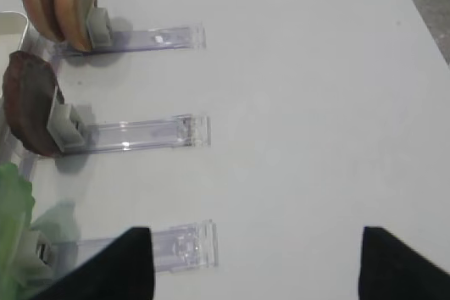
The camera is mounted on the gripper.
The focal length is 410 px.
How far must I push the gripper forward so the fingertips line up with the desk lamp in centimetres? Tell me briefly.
I can't find the desk lamp in this picture.

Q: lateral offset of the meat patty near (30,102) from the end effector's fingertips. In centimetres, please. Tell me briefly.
Estimate: 18.2 centimeters left.

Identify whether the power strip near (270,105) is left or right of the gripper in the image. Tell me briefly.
I can't tell, because I don't see any power strip.

